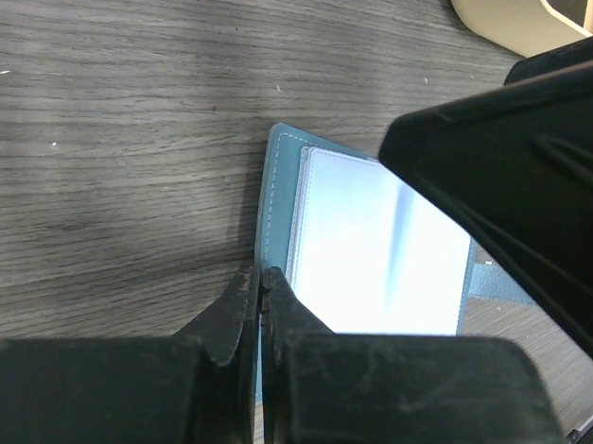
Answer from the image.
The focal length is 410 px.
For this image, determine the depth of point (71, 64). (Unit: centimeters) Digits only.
11.4
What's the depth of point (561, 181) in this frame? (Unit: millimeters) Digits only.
77
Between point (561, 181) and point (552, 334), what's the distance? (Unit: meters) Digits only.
0.336
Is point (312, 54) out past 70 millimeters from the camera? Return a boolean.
True
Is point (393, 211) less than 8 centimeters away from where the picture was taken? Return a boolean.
False
